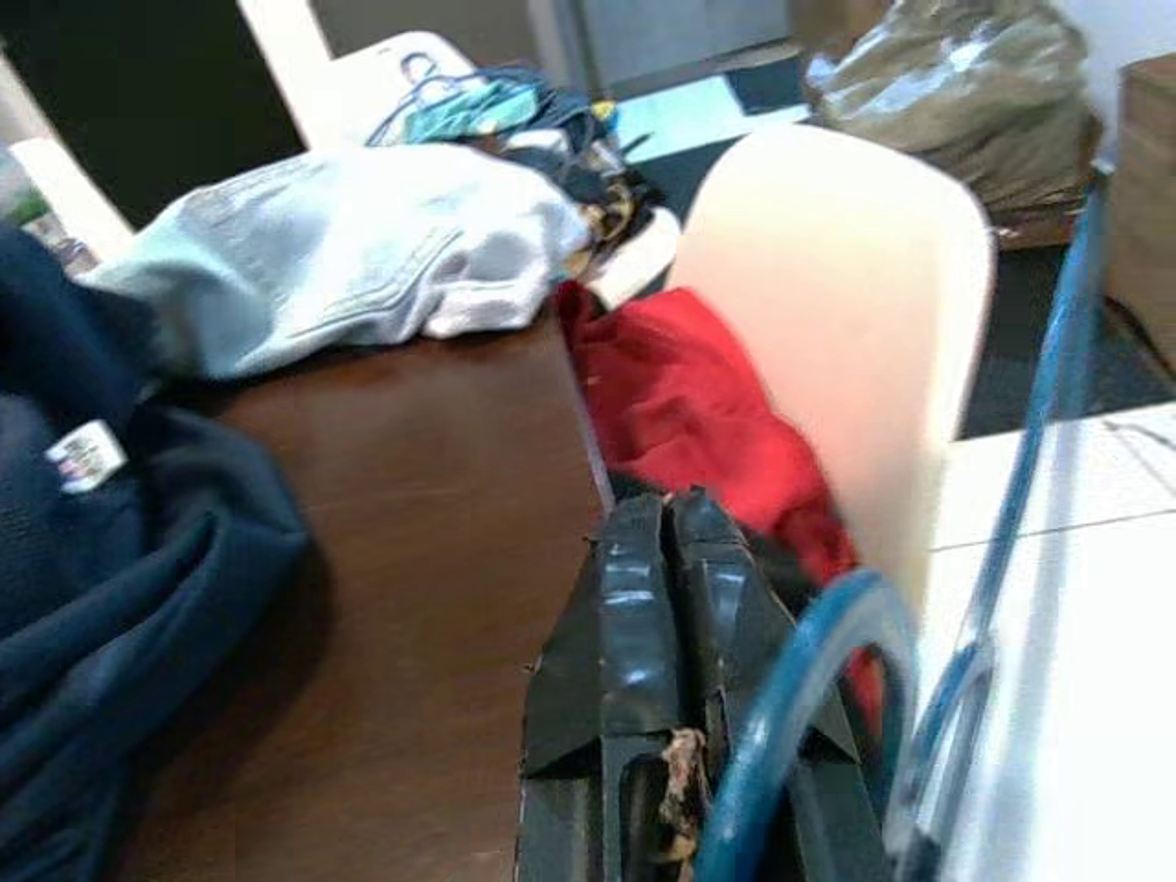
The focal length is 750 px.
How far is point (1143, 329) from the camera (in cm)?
103.7
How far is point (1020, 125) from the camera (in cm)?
122.7
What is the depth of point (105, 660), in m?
0.164
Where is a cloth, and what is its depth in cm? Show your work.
Location: (357, 247)
Edge pixels: (119, 292), (577, 212)
Size in pixels = √((577 − 119)² + (292 − 212)²) = 465 px
Actual size ≈ 20.5 cm
Distance = focal length × actual size / size in pixels = 750 × 20.5 / 465 = 33.1 cm
